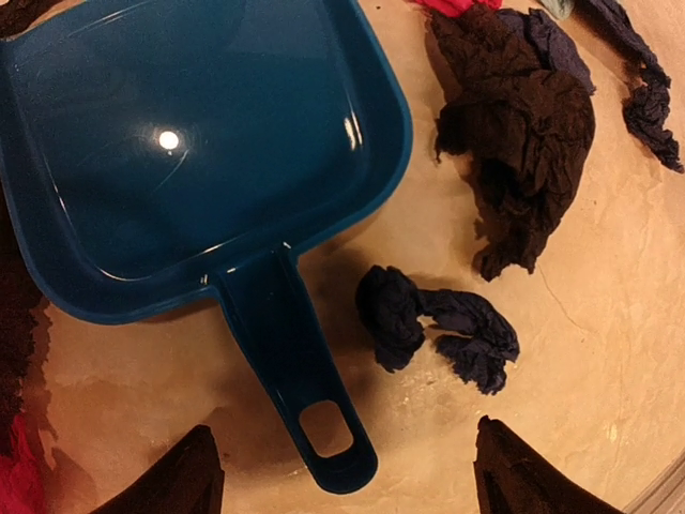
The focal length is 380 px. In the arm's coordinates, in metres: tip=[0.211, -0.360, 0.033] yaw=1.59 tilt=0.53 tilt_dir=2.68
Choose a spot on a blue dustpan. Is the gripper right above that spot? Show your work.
Blue dustpan: at (188, 141)
Where the gripper would land: (328, 411)
Gap right in the image ≈ -0.042 m
Gap up in the image ≈ 0.087 m
Image right, in the arm's axes = (cos(yaw), sin(yaw)) = (cos(1.59), sin(1.59)) = (-0.019, 1.000)
Image up, in the arm's axes = (-sin(yaw), cos(yaw)) = (-1.000, -0.019)
Move = gap right * image right + gap up * image up = -0.042 * (-0.019, 1.000) + 0.087 * (-1.000, -0.019) = (-0.086, -0.044) m
New position = tip + move = (0.211, -0.360) + (-0.086, -0.044) = (0.125, -0.404) m
Distance to move = sqrt((-0.086)^2 + (-0.044)^2) = 0.097 m
Lined up (within 0.02 m)? 0.097 >= 0.02, so no
